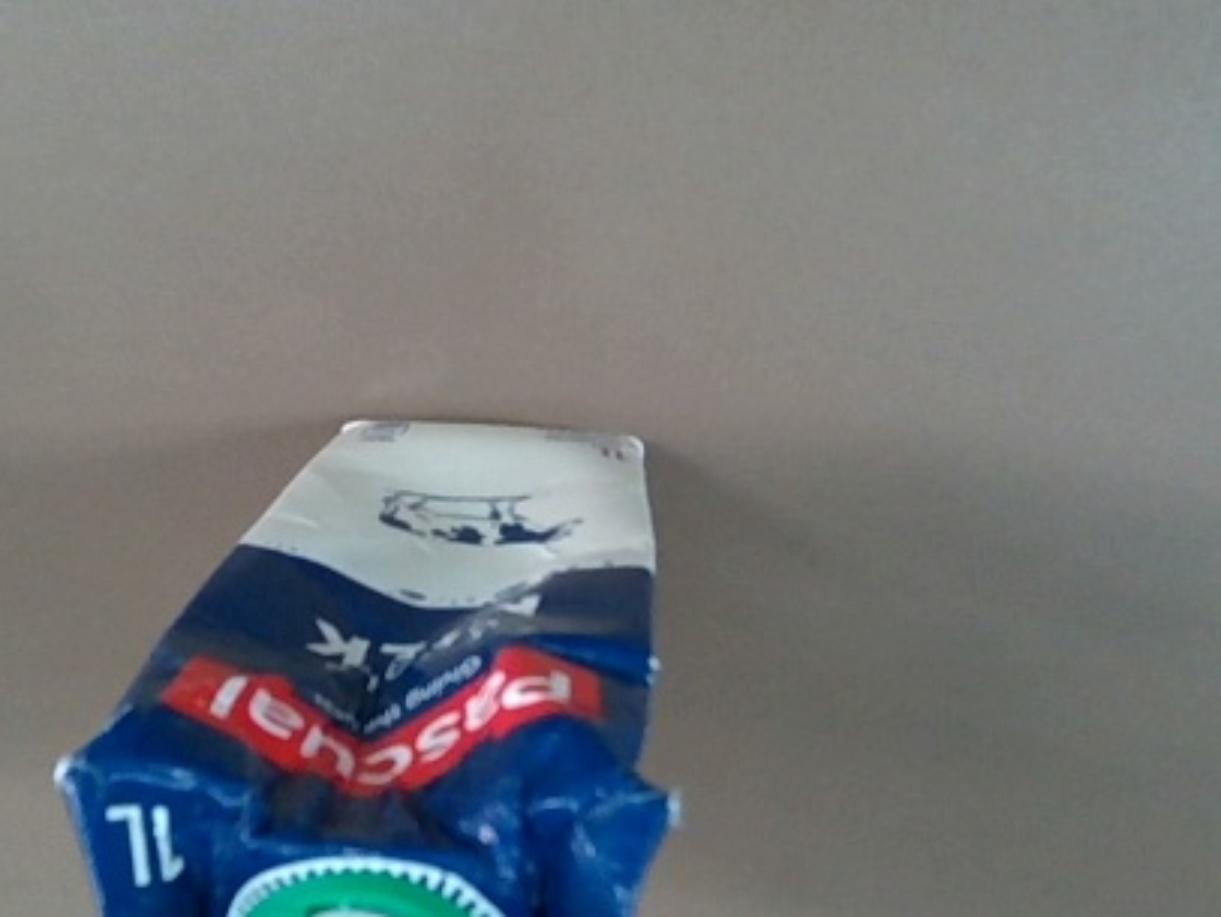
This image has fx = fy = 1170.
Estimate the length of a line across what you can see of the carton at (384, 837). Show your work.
Actual span ~ 6.4 cm
Edges: (82, 837), (663, 837)
Span in pixels = 663 - 82 = 581 px
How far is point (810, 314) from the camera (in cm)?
28.8
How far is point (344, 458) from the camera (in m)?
0.266
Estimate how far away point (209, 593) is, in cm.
18.9
